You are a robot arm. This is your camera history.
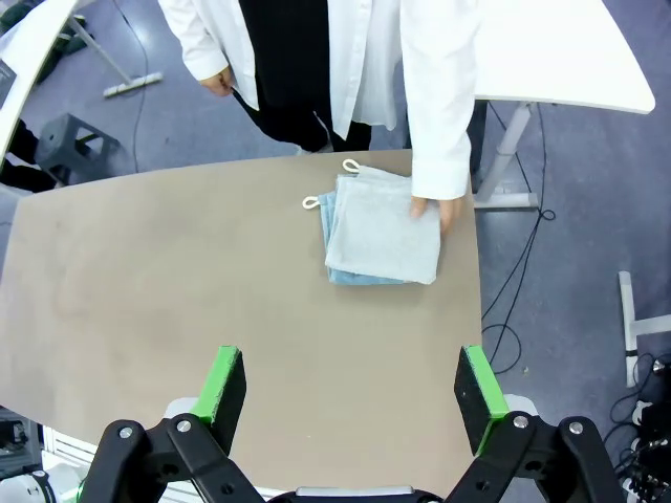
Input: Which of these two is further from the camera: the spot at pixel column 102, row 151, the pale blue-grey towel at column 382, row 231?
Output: The spot at pixel column 102, row 151 is further.
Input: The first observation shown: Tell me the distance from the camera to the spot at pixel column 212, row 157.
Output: It's roughly 1.79 metres from the lens.
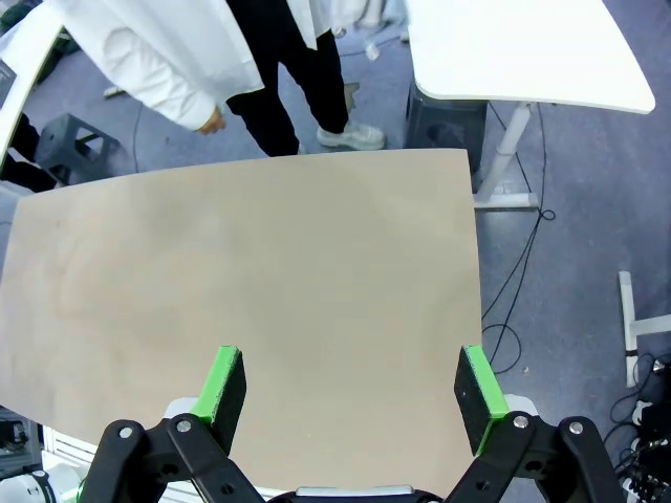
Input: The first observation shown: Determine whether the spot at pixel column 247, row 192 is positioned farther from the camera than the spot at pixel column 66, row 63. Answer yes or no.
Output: no
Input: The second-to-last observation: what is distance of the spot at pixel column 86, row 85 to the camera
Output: Roughly 2.17 metres.
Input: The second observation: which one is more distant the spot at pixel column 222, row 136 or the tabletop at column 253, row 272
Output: The spot at pixel column 222, row 136 is deeper.
